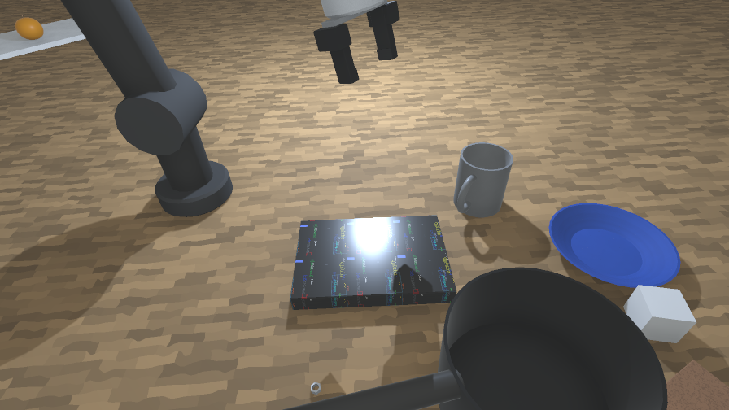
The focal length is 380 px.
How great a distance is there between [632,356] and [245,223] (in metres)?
0.497

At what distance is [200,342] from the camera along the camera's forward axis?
0.436 meters

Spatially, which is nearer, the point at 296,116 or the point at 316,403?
the point at 316,403

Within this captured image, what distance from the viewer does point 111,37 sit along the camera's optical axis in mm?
447

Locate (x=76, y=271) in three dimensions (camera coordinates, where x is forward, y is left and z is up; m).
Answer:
(0.523, 0.392, -0.090)

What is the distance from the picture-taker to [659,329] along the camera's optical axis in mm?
408

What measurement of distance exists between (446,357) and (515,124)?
1.985 feet

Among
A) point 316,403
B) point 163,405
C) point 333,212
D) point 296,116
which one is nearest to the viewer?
point 316,403

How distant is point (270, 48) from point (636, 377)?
3.906 feet

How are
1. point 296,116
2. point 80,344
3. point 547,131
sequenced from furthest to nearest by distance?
point 296,116
point 547,131
point 80,344

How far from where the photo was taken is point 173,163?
1.837ft

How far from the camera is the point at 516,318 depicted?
0.430m

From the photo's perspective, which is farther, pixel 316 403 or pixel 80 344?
pixel 80 344

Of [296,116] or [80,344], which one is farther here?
[296,116]

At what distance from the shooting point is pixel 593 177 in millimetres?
645

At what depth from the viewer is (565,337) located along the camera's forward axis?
408 mm

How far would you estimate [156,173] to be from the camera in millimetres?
693

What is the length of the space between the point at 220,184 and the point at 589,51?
1066 millimetres

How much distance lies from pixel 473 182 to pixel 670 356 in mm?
292

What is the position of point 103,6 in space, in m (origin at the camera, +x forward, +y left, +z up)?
(0.430, 0.292, 0.223)

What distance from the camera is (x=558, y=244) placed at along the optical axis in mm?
507

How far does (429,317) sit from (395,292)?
50 mm

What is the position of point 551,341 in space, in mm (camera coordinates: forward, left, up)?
(420, -204, -149)
